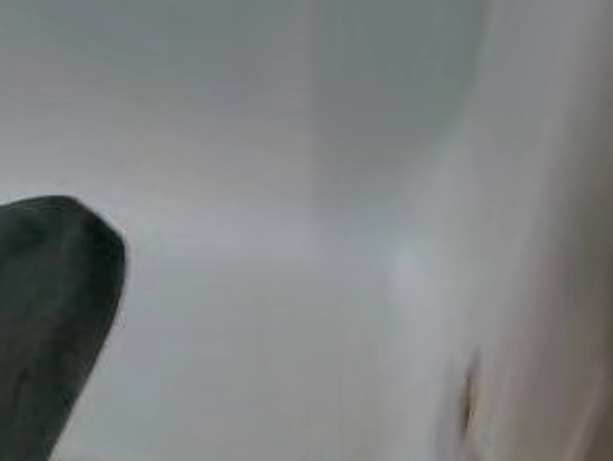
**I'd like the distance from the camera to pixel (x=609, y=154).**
about 9.0 cm

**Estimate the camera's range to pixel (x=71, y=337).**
about 8.9 cm

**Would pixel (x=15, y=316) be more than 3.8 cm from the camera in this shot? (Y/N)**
Y

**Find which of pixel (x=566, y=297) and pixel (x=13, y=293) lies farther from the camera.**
pixel (x=566, y=297)

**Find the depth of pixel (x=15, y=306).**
about 7.3 cm

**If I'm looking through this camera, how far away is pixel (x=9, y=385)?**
about 7.3 cm

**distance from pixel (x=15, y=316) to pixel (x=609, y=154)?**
about 6.3 cm

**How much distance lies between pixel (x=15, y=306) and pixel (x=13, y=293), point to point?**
about 0.1 cm

